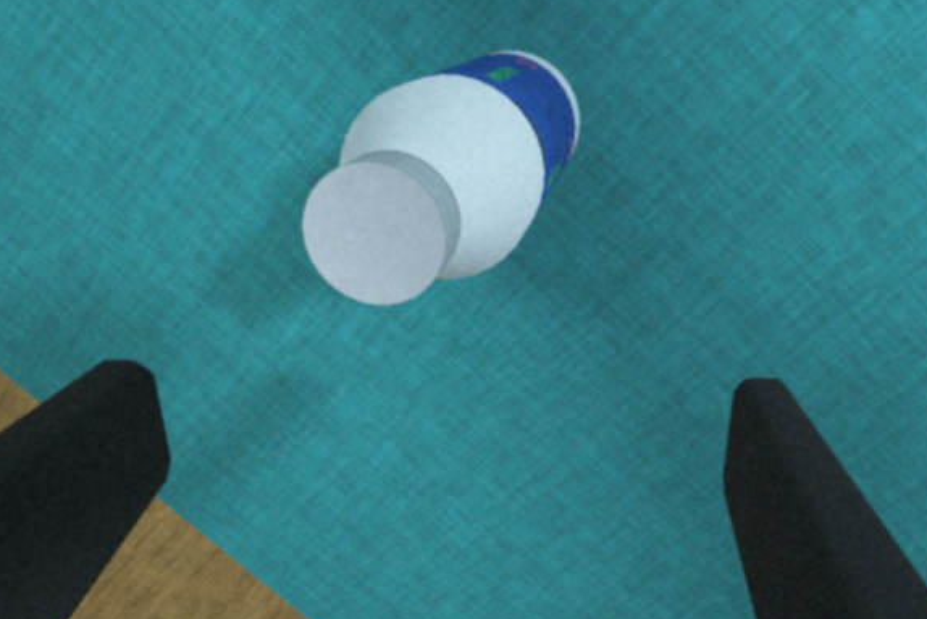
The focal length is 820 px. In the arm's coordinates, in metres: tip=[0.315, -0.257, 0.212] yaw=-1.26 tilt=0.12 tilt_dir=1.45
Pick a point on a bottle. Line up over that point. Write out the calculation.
Bottle: pixel (441, 176)
Spot straight below the gripper: (599, 128)
Offset right in the picture ~ -0.022 m
Offset up in the picture ~ 0.011 m (as if seen from straight overhead; perspective puts the point's pixel below the landing spot)
Picture right, in the arm's axes = (cos(yaw), sin(yaw)) = (cos(-1.26), sin(-1.26)) = (0.306, -0.952)
Picture up, in the arm's axes = (-sin(yaw), cos(yaw)) = (0.952, 0.306)
Move = offset right * picture right + offset up * picture up = -0.022 * (0.306, -0.952) + 0.011 * (0.952, 0.306) = (0.004, 0.024) m
Target = tip + move = (0.315, -0.257) + (0.004, 0.024) = (0.319, -0.233) m
Length of the move = sqrt(0.004**2 + 0.024**2) = 0.024 m
Lined up already (within 0.02 m)? 0.024 >= 0.02, so no
